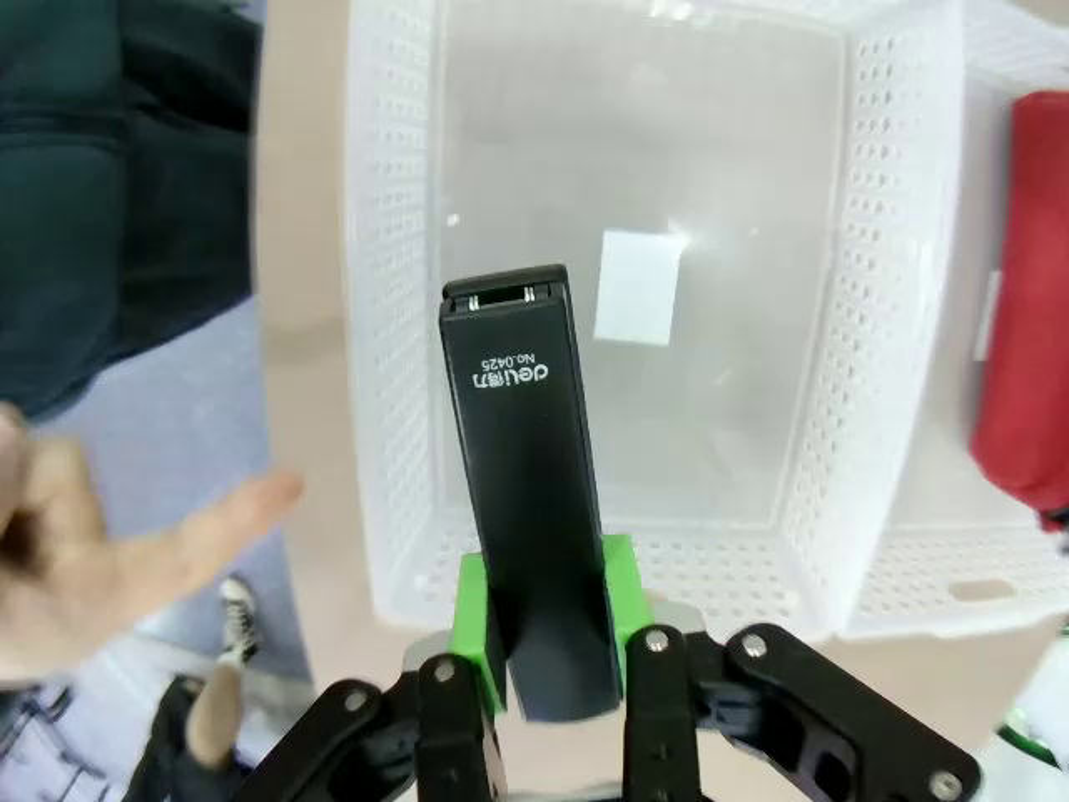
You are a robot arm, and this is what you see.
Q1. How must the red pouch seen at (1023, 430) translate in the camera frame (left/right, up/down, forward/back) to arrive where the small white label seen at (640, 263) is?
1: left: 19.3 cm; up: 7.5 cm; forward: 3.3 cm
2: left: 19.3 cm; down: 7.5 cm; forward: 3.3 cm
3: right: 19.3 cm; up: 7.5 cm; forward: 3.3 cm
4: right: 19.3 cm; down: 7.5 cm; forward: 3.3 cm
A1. 1

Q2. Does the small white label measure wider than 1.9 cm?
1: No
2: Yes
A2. 2

